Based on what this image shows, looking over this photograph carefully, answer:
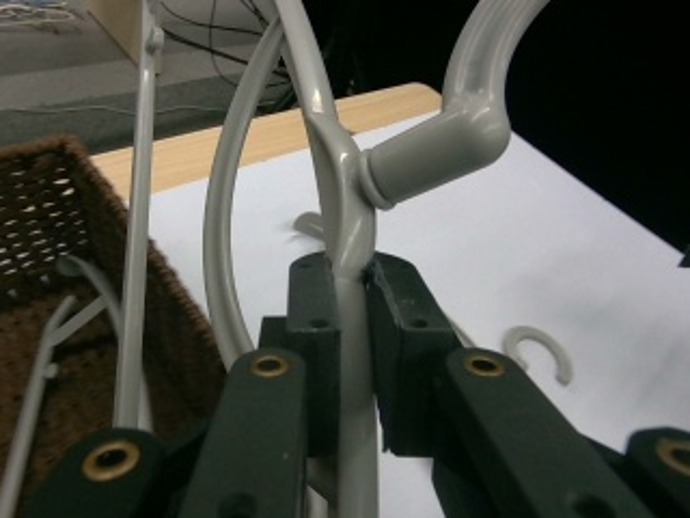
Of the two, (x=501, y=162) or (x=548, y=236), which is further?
(x=501, y=162)

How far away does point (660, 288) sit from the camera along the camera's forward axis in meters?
0.576

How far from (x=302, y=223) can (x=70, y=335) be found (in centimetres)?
21.8

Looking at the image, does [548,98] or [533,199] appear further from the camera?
[548,98]

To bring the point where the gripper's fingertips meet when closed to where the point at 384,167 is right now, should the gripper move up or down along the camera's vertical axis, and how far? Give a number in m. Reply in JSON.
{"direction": "up", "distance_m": 0.030}

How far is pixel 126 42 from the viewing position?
1.652 m

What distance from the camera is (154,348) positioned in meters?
0.323

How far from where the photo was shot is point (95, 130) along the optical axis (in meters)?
1.370

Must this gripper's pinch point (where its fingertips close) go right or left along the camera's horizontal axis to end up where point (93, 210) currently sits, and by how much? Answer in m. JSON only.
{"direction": "left", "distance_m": 0.166}

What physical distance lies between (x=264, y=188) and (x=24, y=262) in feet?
0.767

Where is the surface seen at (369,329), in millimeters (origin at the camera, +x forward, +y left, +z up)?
(100, -5, -15)

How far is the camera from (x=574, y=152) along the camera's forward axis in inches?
43.94

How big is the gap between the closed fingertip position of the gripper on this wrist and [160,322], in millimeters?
205

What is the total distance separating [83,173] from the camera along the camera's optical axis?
0.278m

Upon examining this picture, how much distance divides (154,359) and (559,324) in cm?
38.4

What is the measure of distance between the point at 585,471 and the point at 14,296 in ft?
1.238

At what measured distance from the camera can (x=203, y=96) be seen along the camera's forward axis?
167.7 centimetres

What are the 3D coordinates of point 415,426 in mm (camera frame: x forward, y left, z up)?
(80, -12, -28)

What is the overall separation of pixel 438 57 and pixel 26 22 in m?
1.456

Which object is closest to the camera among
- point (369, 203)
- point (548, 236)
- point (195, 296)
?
point (369, 203)

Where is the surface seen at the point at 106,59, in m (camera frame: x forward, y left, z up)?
(1.612, 0.855, 0.716)

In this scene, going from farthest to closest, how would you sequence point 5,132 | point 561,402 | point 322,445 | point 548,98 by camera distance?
1. point 5,132
2. point 548,98
3. point 561,402
4. point 322,445

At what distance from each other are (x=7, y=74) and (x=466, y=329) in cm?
165.6

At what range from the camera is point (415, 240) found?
50.3cm

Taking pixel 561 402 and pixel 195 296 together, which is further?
pixel 561 402

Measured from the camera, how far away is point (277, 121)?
60.3 cm

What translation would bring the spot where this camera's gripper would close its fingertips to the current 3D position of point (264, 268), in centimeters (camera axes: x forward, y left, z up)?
(30.3, 7.5, -0.1)
